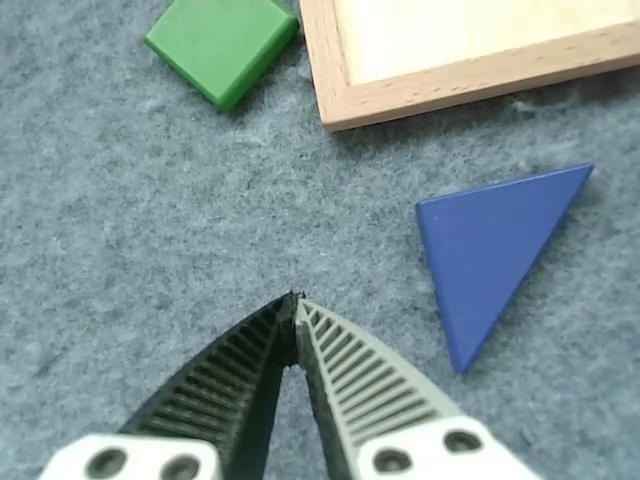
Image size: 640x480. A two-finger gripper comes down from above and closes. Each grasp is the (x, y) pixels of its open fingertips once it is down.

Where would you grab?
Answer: [[364, 198], [581, 295]]

